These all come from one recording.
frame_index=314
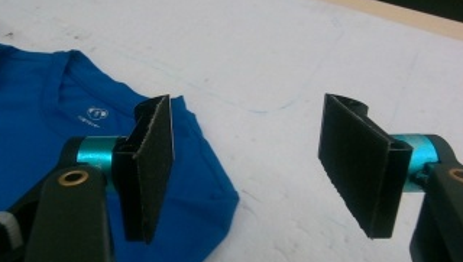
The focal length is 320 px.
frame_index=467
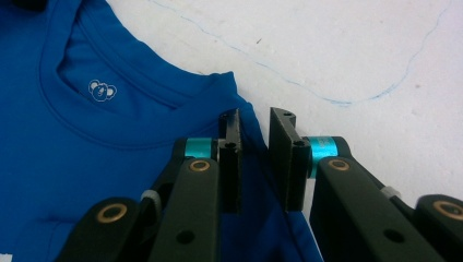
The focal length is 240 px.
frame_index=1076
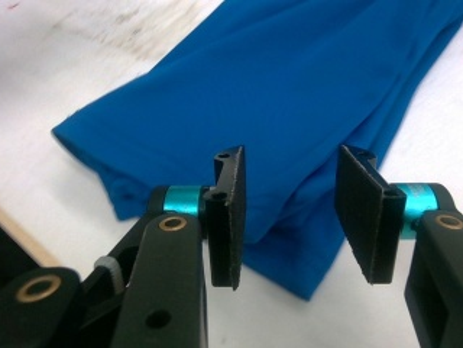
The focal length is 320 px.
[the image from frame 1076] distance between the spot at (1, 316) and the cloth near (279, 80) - 6.8in.
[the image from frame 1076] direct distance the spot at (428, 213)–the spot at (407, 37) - 6.0in.
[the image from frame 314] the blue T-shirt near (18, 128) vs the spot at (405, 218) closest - The spot at (405, 218).
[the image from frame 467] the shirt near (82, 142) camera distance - 4.2in.
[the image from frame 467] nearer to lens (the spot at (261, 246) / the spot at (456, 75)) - The spot at (261, 246).
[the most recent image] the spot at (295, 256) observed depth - 5.4in.
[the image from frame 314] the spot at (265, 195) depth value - 8.0in.
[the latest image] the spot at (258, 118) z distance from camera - 7.1in.
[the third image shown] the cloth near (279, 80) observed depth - 7.5in.
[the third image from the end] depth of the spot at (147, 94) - 10.3in.
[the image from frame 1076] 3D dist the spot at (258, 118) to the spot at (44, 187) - 5.4in.
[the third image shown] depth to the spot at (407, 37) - 7.0in.
